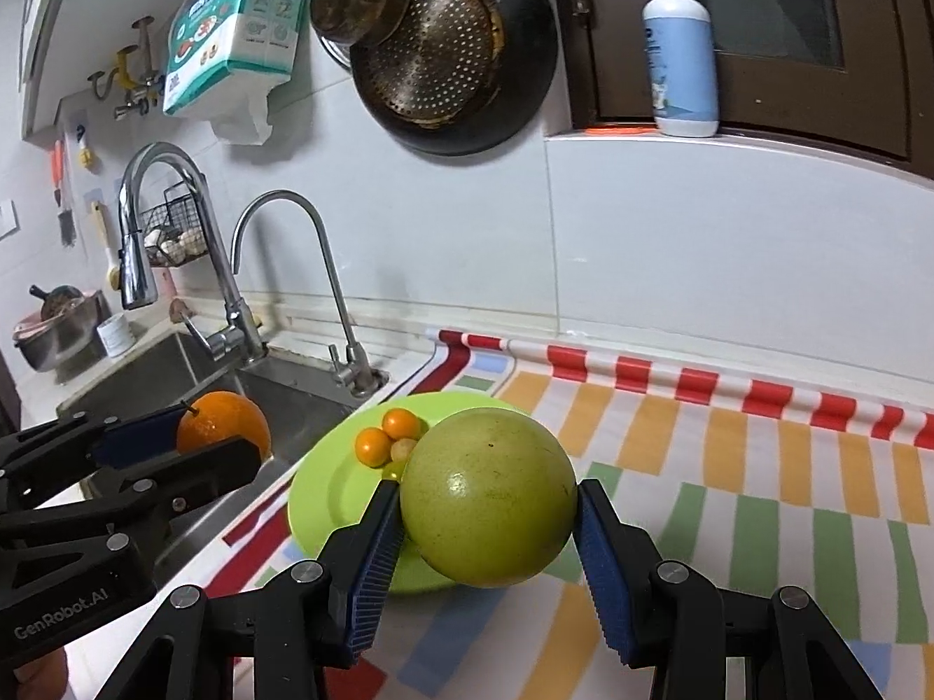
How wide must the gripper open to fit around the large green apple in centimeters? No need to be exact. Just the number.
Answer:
4
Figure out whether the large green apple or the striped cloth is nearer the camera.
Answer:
large green apple
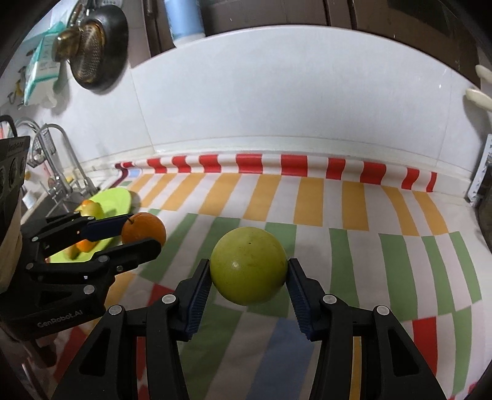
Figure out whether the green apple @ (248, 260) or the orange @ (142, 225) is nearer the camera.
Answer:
green apple
